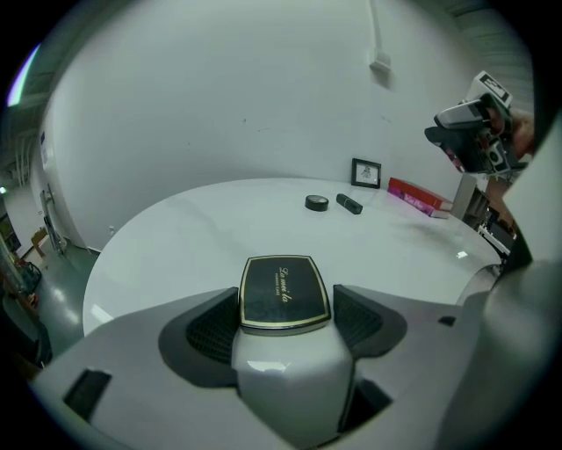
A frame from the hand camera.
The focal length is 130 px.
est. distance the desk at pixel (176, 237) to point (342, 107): 64.4 centimetres
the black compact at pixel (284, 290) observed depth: 8.8 centimetres
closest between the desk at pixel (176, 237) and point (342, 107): the desk at pixel (176, 237)
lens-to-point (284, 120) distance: 41.5 centimetres
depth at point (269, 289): 8.9 centimetres
